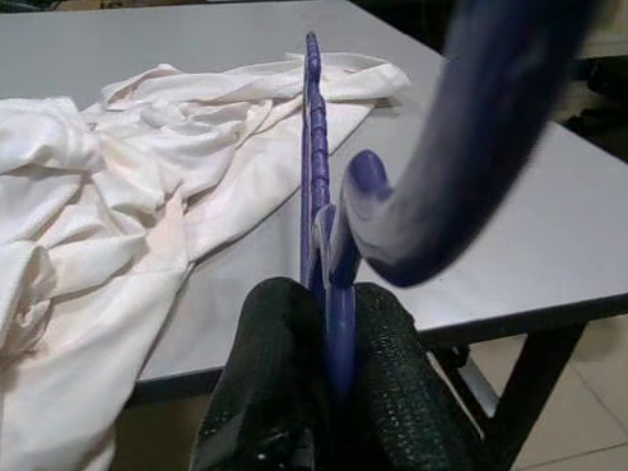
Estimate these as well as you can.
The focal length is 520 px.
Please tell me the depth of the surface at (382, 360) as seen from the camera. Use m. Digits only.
0.066
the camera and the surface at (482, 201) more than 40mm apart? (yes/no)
Yes.
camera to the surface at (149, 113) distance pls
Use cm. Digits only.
36.3
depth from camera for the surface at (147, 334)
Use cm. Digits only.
21.3
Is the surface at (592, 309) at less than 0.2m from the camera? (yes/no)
No.
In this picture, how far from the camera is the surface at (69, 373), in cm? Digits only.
18.5
